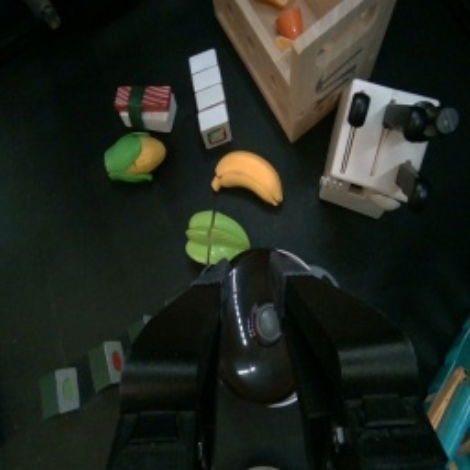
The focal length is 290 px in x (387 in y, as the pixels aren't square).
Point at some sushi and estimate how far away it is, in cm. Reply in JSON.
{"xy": [144, 105], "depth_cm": 36.9}
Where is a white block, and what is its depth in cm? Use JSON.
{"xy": [208, 96], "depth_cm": 37.4}
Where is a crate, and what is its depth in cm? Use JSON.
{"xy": [303, 55], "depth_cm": 26.3}
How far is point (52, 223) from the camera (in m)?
0.404
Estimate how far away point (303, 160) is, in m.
0.373
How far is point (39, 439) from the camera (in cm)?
34.9
